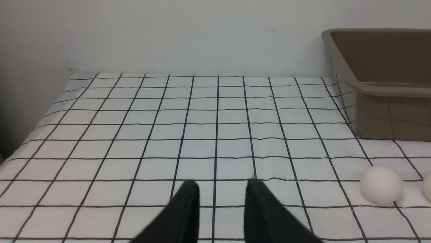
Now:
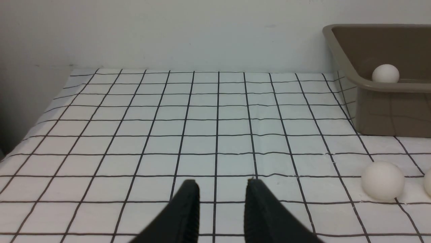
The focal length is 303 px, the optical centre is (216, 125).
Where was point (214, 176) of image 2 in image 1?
[213, 180]
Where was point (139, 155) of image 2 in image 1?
[138, 159]
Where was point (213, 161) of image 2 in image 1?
[212, 165]
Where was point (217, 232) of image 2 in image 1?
[216, 236]
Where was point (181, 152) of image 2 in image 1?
[181, 156]
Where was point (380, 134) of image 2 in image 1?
[379, 138]
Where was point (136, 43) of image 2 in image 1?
[136, 48]
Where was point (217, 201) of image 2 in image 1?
[216, 205]
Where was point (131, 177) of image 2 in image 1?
[130, 181]
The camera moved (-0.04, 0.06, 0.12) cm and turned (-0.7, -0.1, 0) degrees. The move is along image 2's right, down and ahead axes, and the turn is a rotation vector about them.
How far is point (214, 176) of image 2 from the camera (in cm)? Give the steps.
Match in image 1: (213, 180)
Lens distortion: small
With the camera's turn undone = (213, 180) rotated by (0.7, 0.1, 0) degrees = (214, 176)
Shift in x = 214 - 214 = 0 px, too small to triangulate
Depth ≈ 34.4 cm
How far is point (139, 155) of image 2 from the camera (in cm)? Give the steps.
Match in image 1: (138, 159)
Lens distortion: small
With the camera's turn undone = (138, 159) rotated by (0.7, 0.1, 0) degrees = (139, 155)
Shift in x = 139 - 139 = 0 px, too small to triangulate
Depth ≈ 37.3 cm
